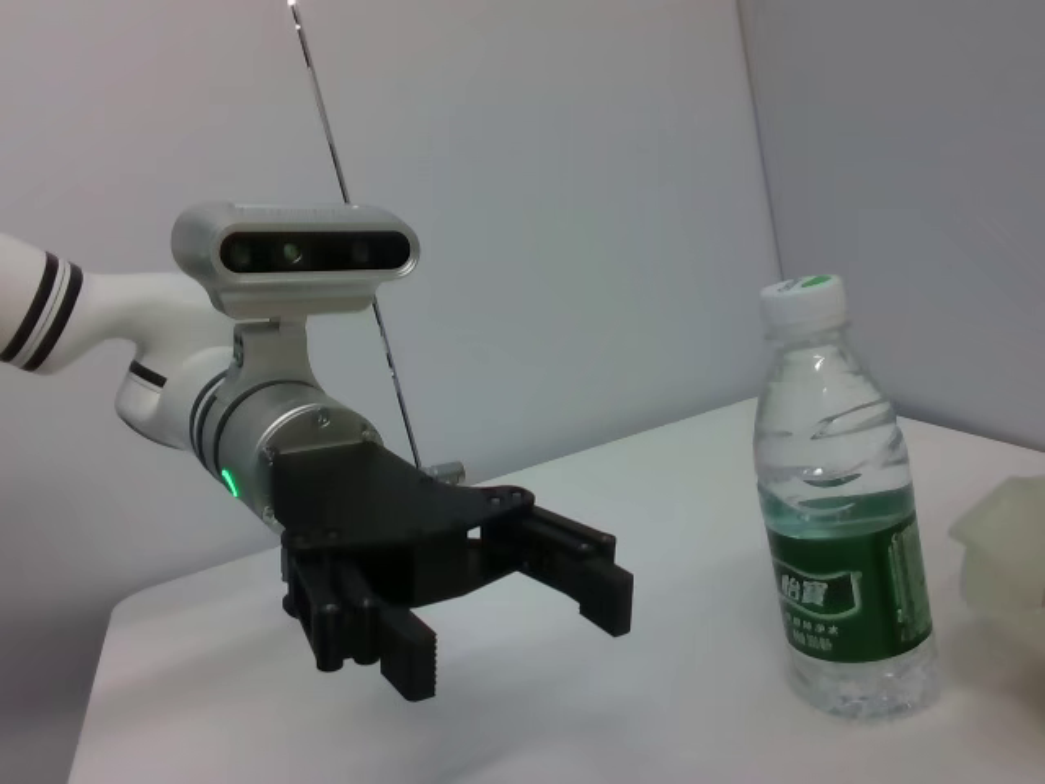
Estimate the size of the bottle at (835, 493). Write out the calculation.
Actual span ≈ 17.7 cm
Opposite edges: (805, 277), (868, 719)
Span in pixels = √((868 - 805)² + (719 - 277)²) = 446 px
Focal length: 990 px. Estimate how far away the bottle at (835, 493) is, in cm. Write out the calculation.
Distance = focal length · actual span / span in pixels = 990 · 17.7 / 446 = 39.3 cm
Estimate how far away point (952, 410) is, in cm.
71.5
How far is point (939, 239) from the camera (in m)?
0.679
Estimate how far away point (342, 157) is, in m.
0.784
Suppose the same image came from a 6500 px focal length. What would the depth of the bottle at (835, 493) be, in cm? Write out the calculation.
Distance = focal length · actual span / span in pixels = 6500 · 17.7 / 446 = 258.0 cm
